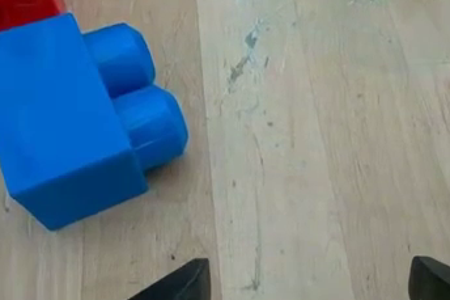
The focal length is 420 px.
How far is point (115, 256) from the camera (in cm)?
14.9
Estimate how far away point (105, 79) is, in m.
0.147
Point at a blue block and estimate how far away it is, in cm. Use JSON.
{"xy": [86, 126], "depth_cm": 13.3}
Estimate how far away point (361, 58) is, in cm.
19.3
